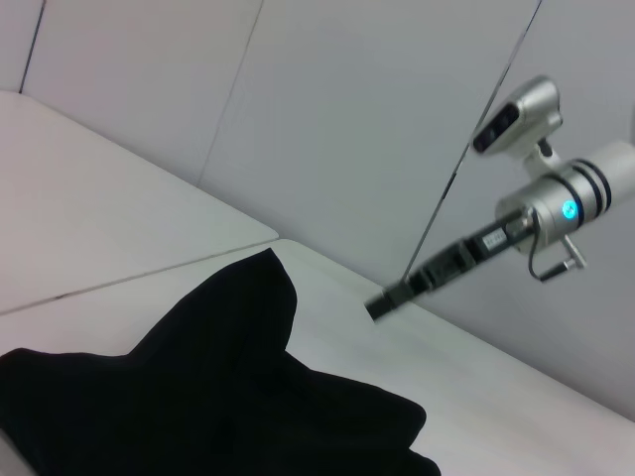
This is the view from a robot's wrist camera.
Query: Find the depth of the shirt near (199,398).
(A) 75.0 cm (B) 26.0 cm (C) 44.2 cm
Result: (C) 44.2 cm
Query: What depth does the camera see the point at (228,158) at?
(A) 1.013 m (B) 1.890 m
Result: (A) 1.013 m
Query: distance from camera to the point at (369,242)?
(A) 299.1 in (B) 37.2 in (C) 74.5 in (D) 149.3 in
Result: (B) 37.2 in
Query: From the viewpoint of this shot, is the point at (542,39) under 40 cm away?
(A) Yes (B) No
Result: (B) No
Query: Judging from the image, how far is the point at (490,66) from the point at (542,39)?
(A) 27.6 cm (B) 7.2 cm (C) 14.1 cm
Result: (B) 7.2 cm
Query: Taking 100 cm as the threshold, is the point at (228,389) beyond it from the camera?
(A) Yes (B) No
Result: (B) No
